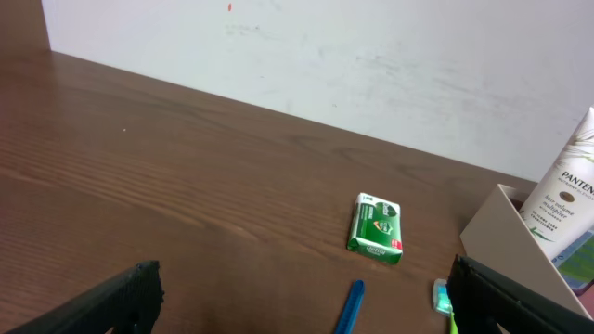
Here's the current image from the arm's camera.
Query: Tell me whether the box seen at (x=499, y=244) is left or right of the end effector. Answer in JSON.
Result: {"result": "right"}
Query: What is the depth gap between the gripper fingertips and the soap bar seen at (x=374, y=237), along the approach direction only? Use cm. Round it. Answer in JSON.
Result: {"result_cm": 19}
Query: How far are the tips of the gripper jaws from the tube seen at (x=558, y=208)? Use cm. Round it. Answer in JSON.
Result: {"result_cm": 32}
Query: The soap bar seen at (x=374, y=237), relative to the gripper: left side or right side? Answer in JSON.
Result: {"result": "right"}
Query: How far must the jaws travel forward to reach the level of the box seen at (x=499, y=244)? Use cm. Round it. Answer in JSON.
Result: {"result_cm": 19}
